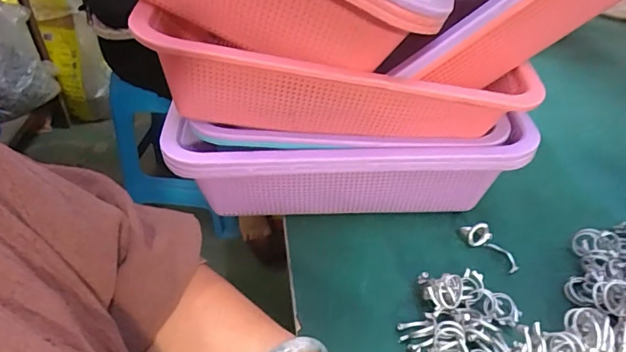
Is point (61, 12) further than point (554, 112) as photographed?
Yes

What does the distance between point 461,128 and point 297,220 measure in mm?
161

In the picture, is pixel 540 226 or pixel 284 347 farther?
pixel 540 226

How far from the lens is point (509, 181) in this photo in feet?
1.534

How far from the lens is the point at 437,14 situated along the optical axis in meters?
0.276

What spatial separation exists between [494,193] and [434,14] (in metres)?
0.232

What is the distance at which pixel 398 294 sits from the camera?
1.181 ft

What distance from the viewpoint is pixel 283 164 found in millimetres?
347

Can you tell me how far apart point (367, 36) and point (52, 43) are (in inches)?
64.23

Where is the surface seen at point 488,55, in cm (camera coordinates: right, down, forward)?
(12.8, -8.8, 34.5)

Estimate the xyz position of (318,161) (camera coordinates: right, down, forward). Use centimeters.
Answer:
(0.4, -1.1, 34.8)

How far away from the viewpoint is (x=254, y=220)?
131.0cm

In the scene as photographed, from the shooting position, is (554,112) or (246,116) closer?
(246,116)

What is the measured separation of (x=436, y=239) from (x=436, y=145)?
0.092 metres

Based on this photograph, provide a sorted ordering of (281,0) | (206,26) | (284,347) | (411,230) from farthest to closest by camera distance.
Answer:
(411,230), (206,26), (281,0), (284,347)

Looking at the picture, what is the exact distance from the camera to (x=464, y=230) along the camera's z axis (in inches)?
16.10

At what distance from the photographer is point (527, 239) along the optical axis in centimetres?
41.3

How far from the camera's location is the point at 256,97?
344 mm

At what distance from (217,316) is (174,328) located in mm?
26

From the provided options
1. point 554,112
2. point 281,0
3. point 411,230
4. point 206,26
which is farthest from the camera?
point 554,112

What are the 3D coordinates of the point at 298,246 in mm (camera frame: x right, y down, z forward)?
(-12, 61, 394)

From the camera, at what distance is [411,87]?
1.054 feet

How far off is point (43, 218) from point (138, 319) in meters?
0.087
